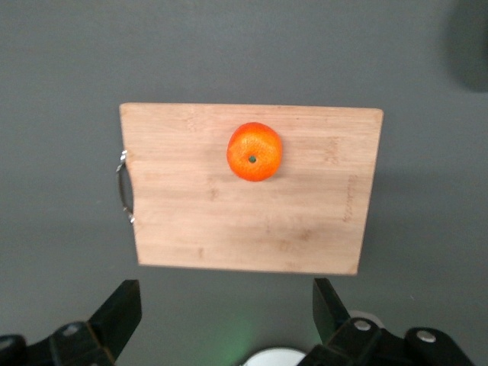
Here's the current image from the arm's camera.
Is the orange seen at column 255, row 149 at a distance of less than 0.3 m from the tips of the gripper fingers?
Yes

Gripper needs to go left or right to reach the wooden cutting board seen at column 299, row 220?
Right

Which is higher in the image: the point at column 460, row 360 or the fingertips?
The fingertips

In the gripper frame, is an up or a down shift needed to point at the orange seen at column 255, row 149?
Up

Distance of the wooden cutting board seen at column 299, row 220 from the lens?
About 0.414 m

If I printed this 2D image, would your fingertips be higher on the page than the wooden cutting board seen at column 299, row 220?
No

